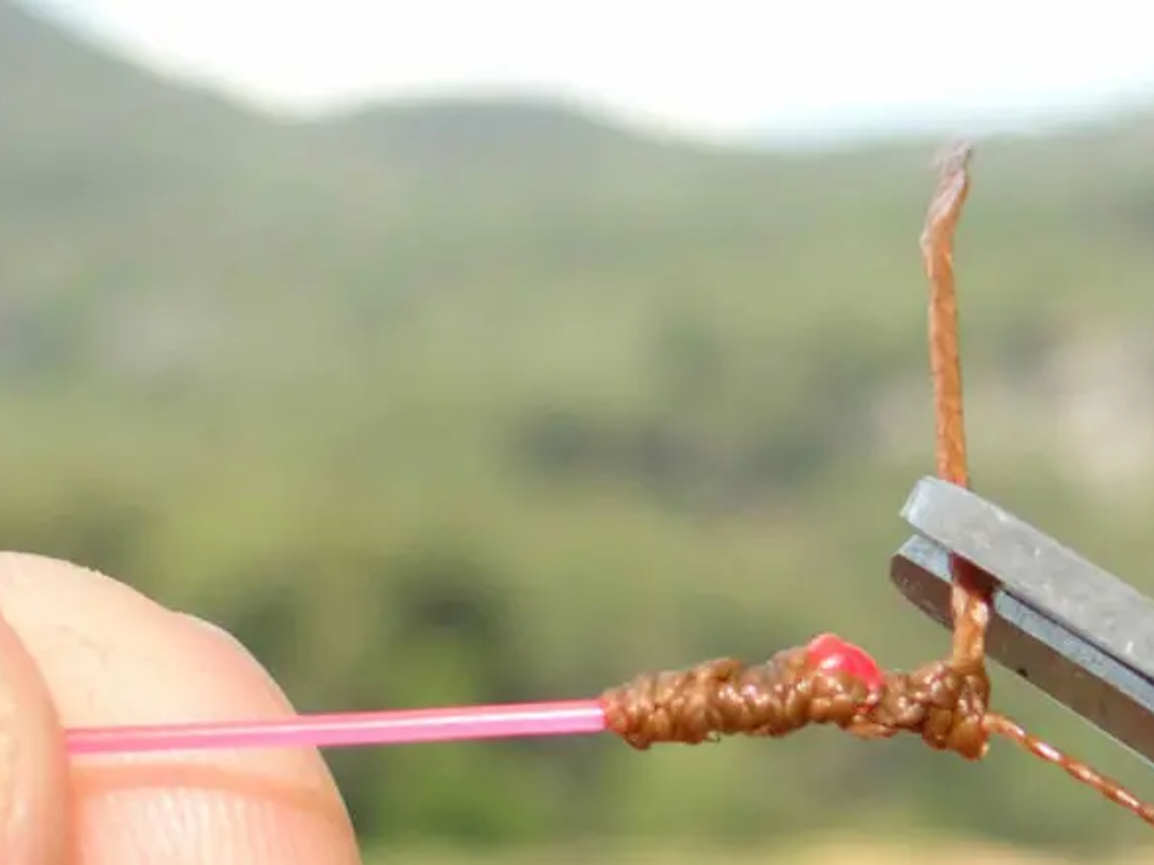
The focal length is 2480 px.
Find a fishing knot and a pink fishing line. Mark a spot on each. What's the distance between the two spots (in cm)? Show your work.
Fishing knot: at (803, 700), depth ≈ 8.3 cm
Pink fishing line: at (407, 722), depth ≈ 8.3 cm
Gap across the image ≈ 1.3 cm
Depth gap = 8.3 - 8.3 = 0.0 cm
Total distance = √(gap across the image² + depth gap²) = √(1.3² + 0.0²) = 1.3 cm
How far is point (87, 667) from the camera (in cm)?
8.6
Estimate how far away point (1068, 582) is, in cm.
7.7
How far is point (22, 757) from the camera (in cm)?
7.6
